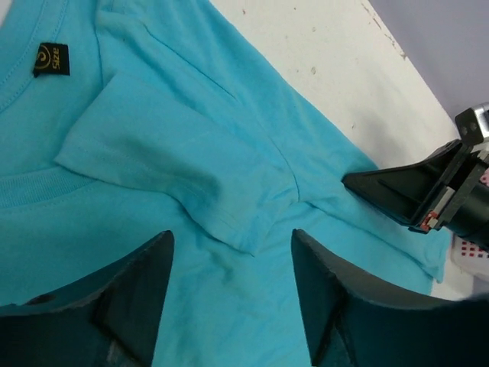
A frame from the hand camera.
1. If you stood in front of the camera facing into its lens, which hand would be on the side of the black size tag @ (53, 57): right or left?
right
2. Which half of the photo, right or left, would you crop off to get rid of the black size tag @ (53, 57)?
left
